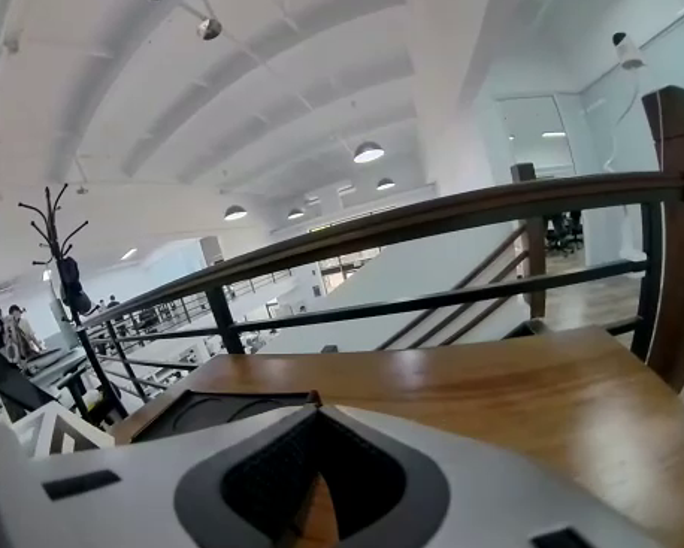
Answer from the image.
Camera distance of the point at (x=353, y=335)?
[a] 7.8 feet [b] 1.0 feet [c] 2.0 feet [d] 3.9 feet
a
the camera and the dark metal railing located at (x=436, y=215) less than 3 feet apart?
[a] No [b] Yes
b
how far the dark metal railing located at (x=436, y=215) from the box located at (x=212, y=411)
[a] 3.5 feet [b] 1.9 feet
b
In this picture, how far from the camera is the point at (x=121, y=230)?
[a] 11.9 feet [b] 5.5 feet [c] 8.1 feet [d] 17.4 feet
a
